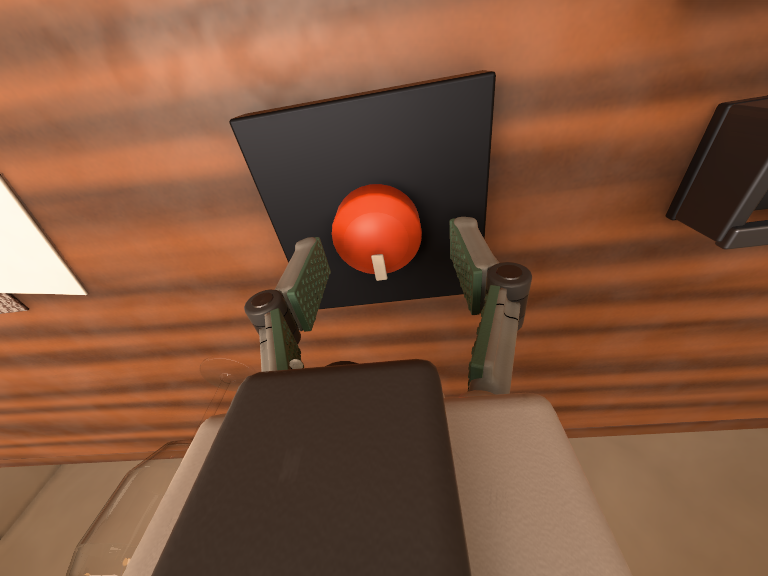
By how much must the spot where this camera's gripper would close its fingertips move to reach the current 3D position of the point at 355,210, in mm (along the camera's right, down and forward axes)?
(-17, -25, 1)

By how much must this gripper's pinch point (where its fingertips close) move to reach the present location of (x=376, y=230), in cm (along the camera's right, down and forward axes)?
(-0.5, -1.4, 0.1)

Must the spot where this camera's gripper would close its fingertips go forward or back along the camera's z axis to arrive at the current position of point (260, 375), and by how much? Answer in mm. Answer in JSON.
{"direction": "back", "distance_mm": 112}

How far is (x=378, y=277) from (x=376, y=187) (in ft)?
0.170

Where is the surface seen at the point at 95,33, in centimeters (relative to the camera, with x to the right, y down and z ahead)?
(-14.9, -13.2, 15.0)

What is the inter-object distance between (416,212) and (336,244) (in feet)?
0.168

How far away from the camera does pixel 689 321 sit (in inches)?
10.62

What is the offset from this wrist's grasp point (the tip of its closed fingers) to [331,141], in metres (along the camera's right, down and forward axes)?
(-0.030, -0.063, 0.002)

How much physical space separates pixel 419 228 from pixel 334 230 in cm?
5.0

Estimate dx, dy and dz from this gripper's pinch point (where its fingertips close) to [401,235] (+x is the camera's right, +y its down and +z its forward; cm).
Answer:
(0.9, -1.2, 0.6)

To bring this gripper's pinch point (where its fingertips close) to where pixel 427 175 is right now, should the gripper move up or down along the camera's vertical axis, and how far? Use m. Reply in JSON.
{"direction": "up", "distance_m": 0.048}

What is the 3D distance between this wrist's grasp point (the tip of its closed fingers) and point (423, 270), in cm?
6.2

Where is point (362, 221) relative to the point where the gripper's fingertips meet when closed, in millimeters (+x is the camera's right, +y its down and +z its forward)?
(-13, -19, 1)

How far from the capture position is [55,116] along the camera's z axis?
174 millimetres

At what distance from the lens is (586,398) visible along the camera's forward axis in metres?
0.351

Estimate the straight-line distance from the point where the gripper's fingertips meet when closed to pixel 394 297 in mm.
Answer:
76

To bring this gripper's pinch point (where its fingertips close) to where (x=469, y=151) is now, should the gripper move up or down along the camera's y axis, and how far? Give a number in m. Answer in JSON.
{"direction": "up", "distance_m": 0.059}

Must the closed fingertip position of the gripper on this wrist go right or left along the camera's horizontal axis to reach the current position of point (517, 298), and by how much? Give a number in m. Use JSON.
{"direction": "right", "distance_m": 0.048}

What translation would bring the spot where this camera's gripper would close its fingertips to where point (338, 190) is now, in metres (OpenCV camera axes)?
(-0.029, -0.042, 0.019)

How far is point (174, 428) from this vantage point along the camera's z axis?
1.361ft
